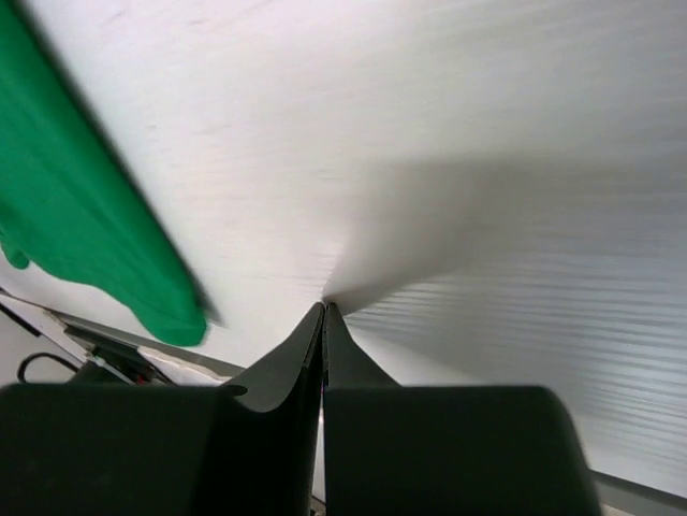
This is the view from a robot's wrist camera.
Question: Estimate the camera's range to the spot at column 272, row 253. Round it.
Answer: 14 cm

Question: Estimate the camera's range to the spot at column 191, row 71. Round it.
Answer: 9 cm

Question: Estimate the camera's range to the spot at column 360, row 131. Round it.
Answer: 8 cm

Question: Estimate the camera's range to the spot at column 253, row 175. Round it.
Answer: 11 cm

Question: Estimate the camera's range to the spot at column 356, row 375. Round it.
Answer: 8 cm

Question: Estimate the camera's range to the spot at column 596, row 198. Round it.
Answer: 7 cm

